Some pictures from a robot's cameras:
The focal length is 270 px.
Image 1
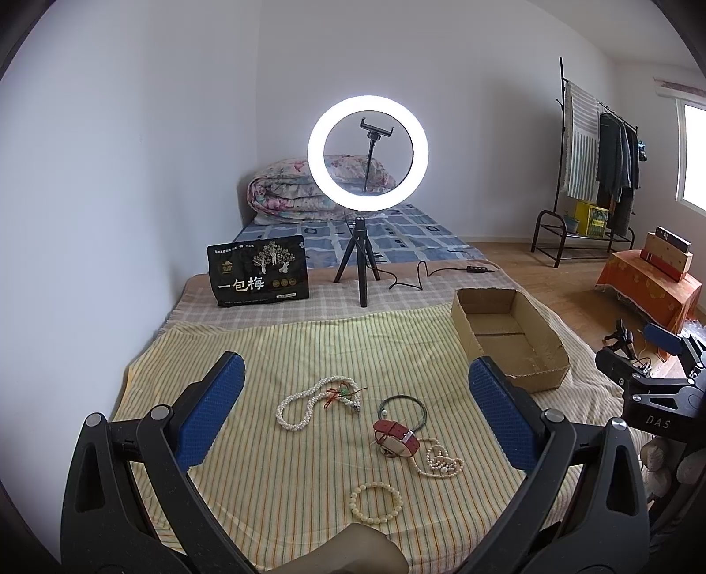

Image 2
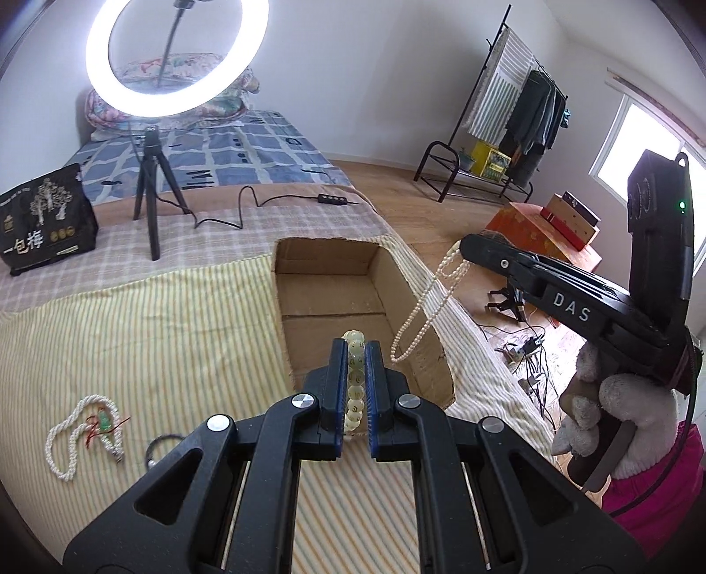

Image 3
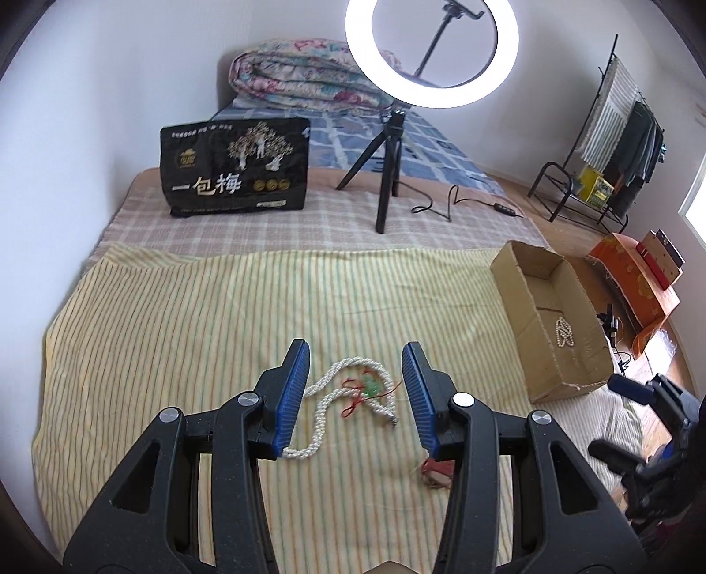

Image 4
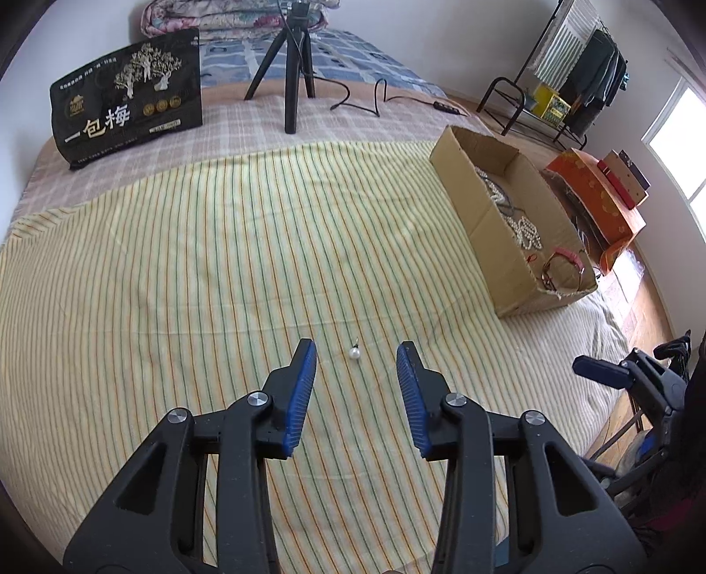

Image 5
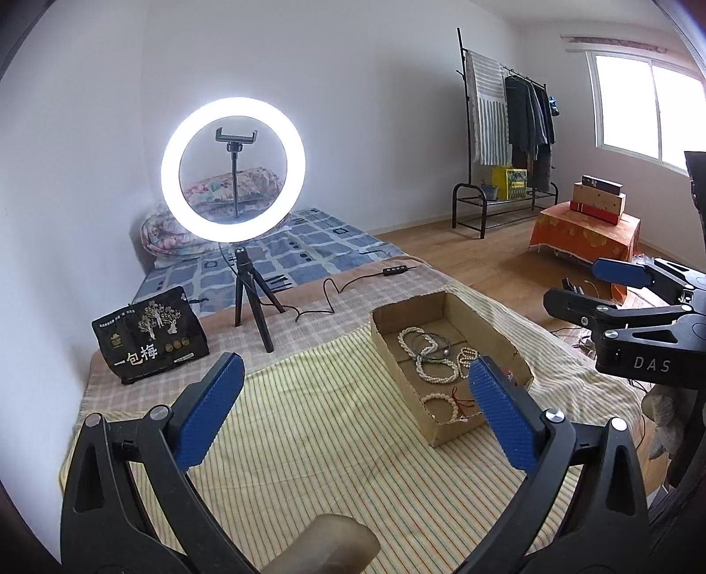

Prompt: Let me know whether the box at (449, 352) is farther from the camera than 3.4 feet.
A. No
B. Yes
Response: A

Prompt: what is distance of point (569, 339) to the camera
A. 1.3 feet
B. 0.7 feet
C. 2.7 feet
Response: C

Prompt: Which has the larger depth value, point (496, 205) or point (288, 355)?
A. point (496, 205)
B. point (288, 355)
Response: A

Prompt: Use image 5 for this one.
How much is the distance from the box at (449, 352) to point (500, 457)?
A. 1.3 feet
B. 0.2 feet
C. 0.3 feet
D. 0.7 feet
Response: D

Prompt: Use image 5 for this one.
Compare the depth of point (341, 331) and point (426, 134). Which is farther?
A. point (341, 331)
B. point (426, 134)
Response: B

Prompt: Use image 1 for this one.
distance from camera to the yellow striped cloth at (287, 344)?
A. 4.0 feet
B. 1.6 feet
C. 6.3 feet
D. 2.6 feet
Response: B

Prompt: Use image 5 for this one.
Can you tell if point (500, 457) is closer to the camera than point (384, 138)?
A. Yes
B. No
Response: A

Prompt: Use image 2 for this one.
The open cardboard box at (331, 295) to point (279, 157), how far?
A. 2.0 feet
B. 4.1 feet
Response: A

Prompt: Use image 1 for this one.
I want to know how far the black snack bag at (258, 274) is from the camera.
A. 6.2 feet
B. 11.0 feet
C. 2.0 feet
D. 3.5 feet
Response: C

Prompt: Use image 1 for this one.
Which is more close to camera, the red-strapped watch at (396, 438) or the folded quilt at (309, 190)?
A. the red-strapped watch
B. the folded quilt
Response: A

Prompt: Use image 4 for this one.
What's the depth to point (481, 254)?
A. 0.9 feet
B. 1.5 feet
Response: A

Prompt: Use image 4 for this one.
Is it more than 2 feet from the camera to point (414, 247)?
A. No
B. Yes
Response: A

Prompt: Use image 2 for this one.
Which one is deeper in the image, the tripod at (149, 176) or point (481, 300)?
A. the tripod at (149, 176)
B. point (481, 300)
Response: B

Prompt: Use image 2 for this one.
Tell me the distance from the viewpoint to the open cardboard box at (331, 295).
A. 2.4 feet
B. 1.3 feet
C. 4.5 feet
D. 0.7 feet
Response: B

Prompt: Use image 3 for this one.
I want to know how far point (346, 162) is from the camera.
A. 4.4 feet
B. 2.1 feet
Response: B

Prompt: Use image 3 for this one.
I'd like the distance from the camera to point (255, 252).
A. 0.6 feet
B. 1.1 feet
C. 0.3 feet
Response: B

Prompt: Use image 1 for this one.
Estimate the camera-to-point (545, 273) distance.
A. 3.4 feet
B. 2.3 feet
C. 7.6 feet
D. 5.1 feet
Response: D

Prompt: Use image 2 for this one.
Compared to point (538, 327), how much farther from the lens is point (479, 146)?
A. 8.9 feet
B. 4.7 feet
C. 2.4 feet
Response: C

